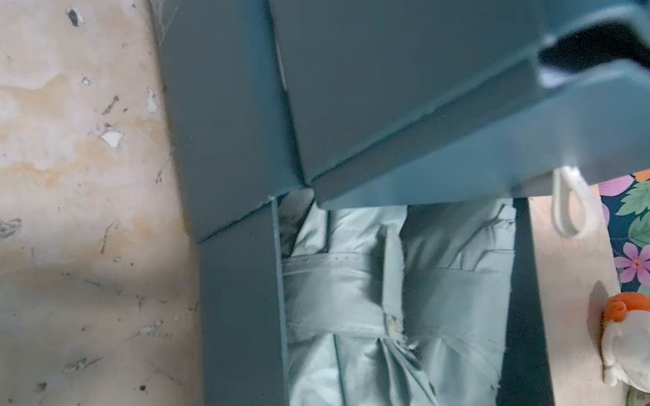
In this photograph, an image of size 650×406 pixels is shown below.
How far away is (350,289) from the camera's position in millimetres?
136

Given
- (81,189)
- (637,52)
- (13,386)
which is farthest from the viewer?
(81,189)

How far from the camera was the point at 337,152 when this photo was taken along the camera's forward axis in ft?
0.321

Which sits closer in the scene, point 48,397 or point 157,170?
point 48,397

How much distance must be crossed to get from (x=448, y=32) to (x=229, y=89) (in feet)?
0.252

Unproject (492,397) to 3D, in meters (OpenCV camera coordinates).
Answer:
(0.072, 0.079, 0.164)

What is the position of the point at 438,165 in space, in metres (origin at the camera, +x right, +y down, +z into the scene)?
(0.026, -0.007, 0.094)

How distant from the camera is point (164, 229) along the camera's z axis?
0.161m

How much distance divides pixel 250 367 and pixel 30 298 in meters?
0.076

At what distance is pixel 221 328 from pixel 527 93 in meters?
0.115

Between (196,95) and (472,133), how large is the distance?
4.20 inches

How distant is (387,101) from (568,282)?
17.09 inches

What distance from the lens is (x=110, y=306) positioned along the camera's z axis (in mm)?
139

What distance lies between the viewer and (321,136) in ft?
0.335

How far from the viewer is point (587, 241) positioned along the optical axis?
497mm

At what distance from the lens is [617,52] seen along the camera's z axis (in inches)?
2.72

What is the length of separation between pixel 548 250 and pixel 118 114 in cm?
40.9

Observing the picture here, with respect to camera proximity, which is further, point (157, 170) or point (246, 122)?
point (157, 170)

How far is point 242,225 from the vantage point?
0.131 metres

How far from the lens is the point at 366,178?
3.76 inches

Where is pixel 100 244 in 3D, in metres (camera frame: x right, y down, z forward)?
(-0.083, 0.015, 0.144)

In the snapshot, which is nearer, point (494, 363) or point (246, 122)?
point (246, 122)

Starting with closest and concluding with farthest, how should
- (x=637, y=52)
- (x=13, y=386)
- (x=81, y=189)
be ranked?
(x=637, y=52), (x=13, y=386), (x=81, y=189)
